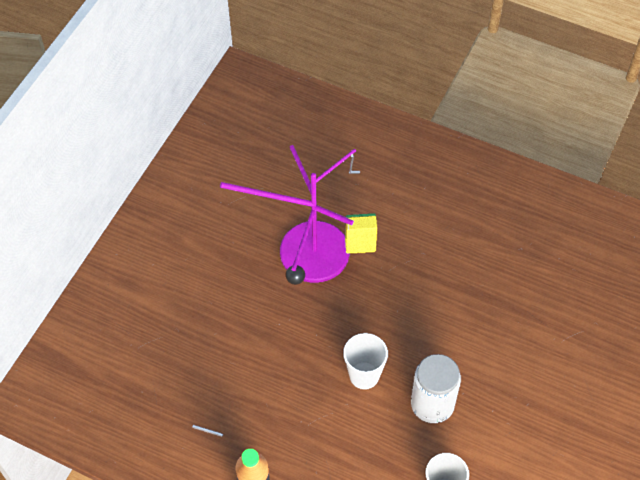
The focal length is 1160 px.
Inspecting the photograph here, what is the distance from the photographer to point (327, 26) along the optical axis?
3676 millimetres

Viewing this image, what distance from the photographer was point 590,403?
7.634ft

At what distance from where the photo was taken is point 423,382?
2.19m

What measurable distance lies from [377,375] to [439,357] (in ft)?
0.47

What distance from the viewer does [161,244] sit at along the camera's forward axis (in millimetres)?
2526

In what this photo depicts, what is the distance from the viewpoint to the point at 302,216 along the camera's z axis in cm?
256.1

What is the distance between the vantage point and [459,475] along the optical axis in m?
2.20

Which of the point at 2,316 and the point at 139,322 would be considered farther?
the point at 139,322

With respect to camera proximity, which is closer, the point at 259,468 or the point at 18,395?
the point at 259,468

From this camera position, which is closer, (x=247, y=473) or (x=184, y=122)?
(x=247, y=473)

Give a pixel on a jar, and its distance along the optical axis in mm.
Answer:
(435, 388), 2186 mm

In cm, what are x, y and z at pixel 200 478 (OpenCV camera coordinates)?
(-23.2, 46.3, 225.0)

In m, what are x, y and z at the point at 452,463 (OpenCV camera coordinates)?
(0.250, 0.422, 2.190)

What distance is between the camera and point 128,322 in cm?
242.7

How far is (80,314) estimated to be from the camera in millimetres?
2438

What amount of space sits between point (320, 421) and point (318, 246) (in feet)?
1.31

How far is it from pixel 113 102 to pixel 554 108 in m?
1.16

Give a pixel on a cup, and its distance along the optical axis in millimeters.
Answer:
(365, 359), 2363 millimeters

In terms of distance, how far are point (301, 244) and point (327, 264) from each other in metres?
0.19
